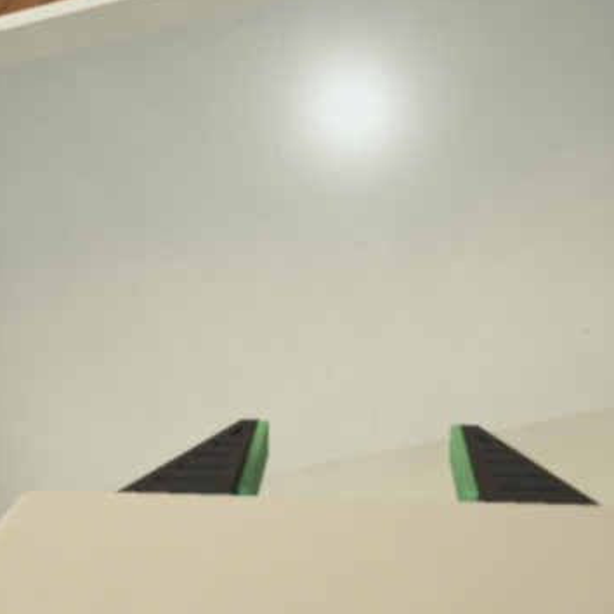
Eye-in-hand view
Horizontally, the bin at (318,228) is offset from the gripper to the left.
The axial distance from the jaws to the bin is 3.8 inches.
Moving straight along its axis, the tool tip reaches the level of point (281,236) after 3.8 inches.
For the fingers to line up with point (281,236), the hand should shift 1.2 inches to the left.
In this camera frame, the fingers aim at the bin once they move up.
